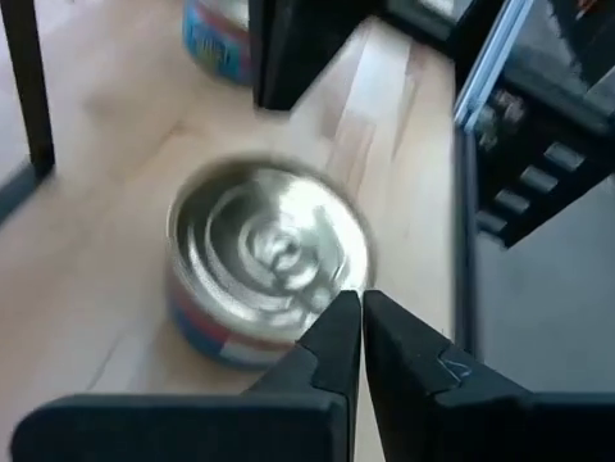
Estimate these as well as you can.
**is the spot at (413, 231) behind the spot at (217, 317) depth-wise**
yes

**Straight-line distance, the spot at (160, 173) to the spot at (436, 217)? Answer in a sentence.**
The spot at (160, 173) and the spot at (436, 217) are 17.4 cm apart.

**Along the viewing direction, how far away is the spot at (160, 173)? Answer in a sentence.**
The range from the camera to the spot at (160, 173) is 21.3 cm.

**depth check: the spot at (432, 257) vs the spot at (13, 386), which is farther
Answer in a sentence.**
Of the pair the spot at (432, 257) and the spot at (13, 386), the one farther out is the spot at (432, 257).

